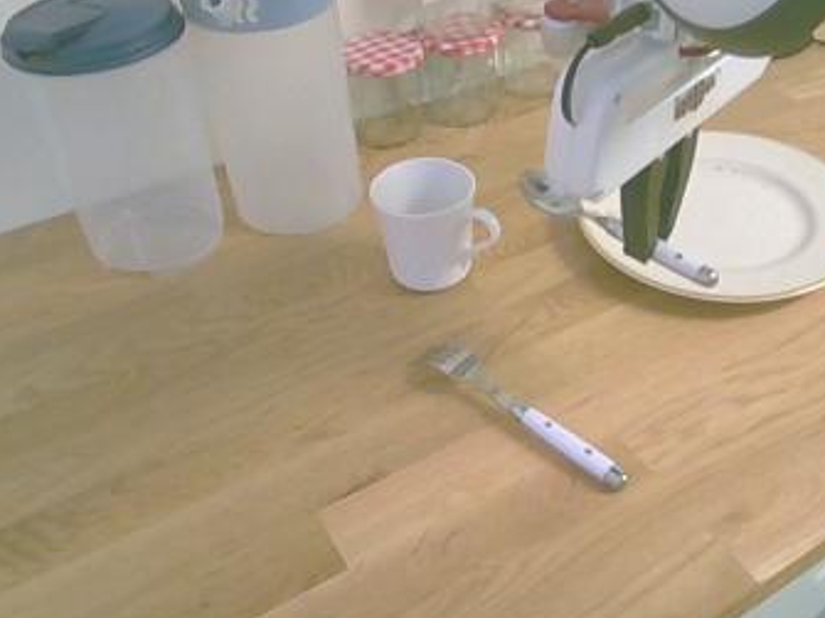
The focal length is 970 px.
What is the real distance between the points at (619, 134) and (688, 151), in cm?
11.0
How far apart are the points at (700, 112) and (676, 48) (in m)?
0.07
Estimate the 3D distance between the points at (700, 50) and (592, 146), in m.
0.09
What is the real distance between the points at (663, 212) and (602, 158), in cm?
12.4
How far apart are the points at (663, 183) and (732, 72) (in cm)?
8.0
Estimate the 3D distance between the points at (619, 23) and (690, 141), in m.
0.13
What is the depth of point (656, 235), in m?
0.63
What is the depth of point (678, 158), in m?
0.61
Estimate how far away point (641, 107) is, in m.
0.53
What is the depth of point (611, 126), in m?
0.51
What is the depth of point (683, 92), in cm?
55.7
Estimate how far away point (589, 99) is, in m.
0.50
